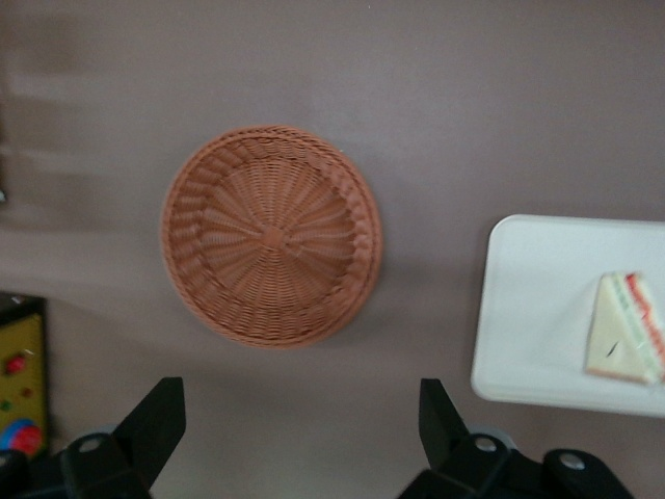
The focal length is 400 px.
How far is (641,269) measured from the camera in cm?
53.5

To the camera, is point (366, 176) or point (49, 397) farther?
point (49, 397)

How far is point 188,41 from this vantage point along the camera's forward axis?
1.783 feet

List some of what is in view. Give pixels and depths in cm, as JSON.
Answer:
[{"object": "tray", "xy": [530, 312], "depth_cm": 55.8}, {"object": "basket", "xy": [270, 234], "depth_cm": 56.4}, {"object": "sandwich", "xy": [627, 332], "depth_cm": 52.4}]

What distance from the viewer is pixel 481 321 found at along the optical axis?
567 millimetres

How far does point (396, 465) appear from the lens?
0.620 metres

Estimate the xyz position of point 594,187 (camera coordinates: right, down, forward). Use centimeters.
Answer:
(34.1, -8.8, 52.5)

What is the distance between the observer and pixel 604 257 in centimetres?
53.6

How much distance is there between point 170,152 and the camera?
572mm

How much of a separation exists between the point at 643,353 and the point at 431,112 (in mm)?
409

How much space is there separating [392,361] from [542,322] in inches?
8.55

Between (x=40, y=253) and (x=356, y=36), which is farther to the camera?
(x=40, y=253)

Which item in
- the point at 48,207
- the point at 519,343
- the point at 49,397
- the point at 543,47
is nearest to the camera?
the point at 543,47

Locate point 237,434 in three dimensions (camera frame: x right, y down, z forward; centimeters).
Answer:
(-15.6, 28.5, 63.8)

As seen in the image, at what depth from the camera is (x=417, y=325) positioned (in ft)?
1.901

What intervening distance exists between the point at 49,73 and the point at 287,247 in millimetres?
420

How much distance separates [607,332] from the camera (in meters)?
0.543

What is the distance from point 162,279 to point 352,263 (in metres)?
0.291
